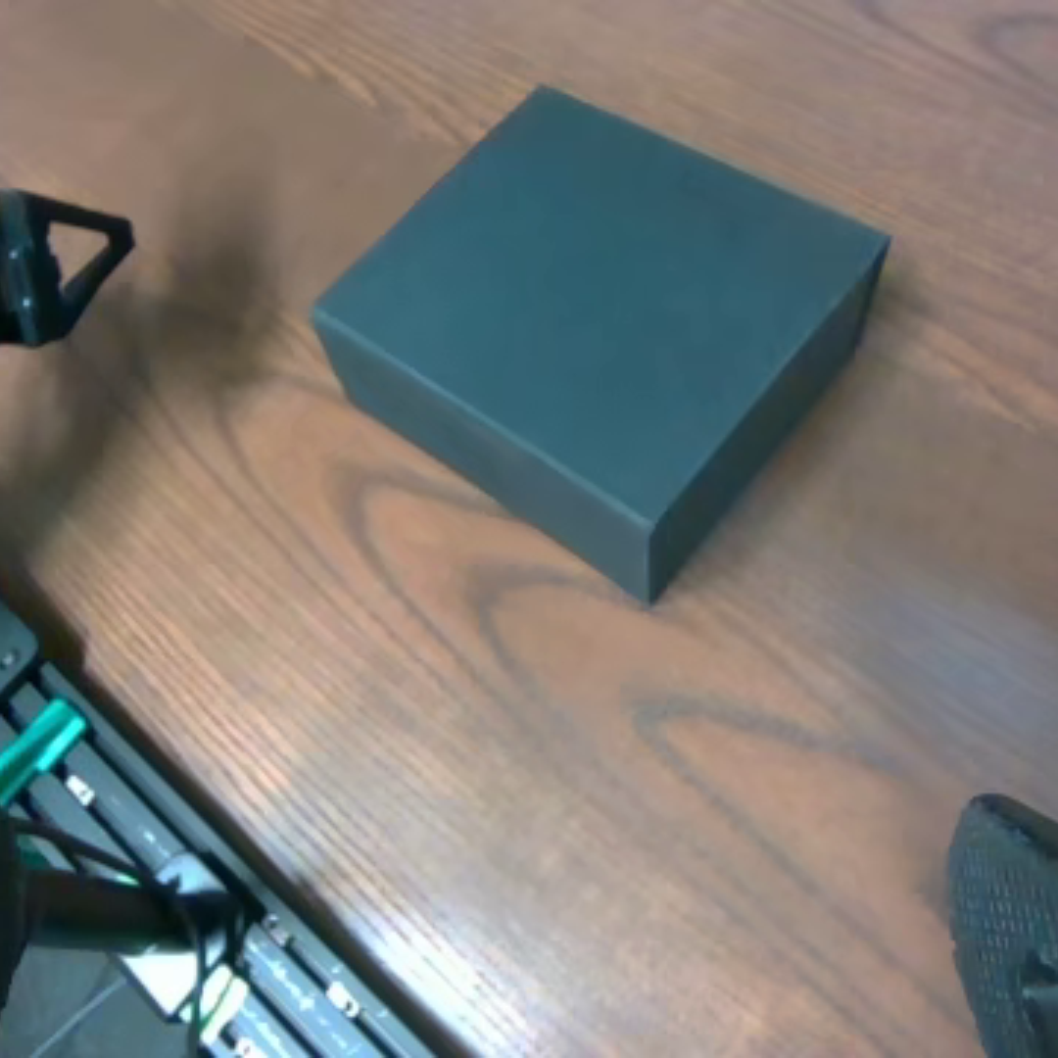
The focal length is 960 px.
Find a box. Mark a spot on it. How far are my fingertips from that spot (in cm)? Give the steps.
Where the fingertips would meet: pixel (468, 874), depth ~ 9.5 cm
Box: pixel (592, 324), depth ~ 42.6 cm
Ahead = object depth - fingertip depth = 42.6 - 9.5 = 33.1 cm
Right of the fingertips ~ 5.5 cm
Down from the fingertips ~ -12.4 cm
Total distance = sqrt(ahead**2 + right**2 + down**2) = sqrt(33.1**2 + 5.5**2 + (-12.4)**2) = 35.8 cm
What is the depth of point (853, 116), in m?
0.565
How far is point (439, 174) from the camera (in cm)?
60.1
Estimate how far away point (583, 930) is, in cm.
39.7
